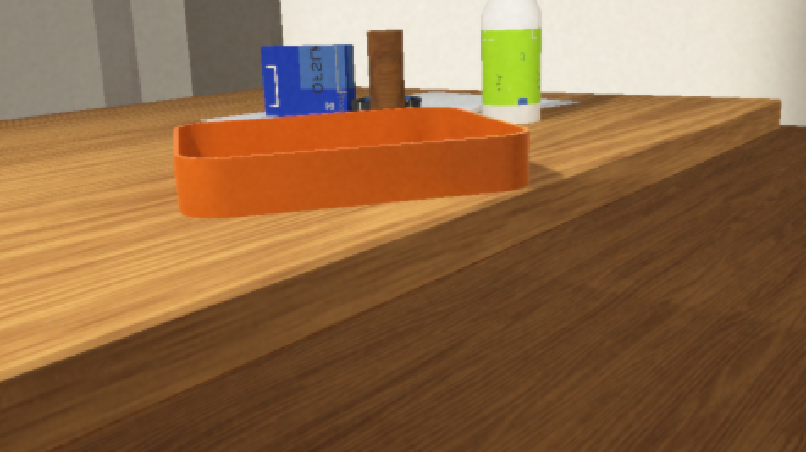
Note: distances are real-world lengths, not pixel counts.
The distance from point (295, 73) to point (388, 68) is 13.8 centimetres.
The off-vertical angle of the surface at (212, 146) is 0 degrees.
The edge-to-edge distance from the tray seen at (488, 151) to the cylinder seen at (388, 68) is 10.8 centimetres.
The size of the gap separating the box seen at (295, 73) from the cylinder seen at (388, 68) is 6.2 centimetres.
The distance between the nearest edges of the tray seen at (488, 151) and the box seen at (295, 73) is 19.6 centimetres.
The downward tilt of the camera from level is 15 degrees.
